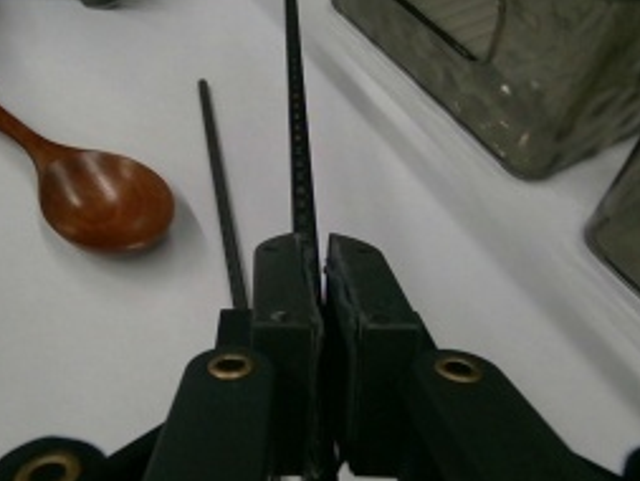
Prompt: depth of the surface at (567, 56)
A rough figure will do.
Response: 173 millimetres.

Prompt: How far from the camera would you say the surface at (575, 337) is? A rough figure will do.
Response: 178 millimetres.

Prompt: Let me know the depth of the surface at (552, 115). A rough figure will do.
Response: 190 millimetres.

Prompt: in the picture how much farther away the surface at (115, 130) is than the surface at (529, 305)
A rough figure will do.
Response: 49 millimetres.

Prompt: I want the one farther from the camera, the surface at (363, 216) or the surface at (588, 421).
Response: The surface at (363, 216).

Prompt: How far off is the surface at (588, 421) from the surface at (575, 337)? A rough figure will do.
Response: 26 millimetres.

